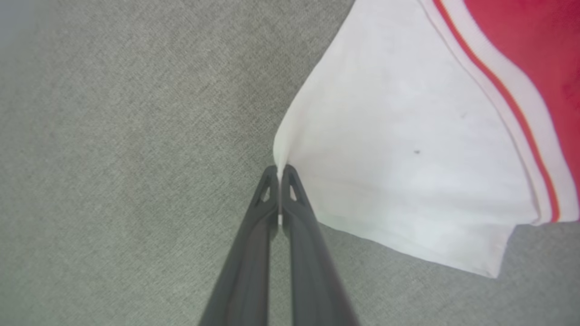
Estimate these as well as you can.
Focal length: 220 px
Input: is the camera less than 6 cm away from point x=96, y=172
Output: No
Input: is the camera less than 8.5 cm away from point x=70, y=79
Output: No
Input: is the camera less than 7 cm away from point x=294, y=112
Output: No
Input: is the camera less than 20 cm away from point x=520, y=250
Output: Yes
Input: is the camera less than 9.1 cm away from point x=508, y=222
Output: No
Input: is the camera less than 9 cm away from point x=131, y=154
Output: No
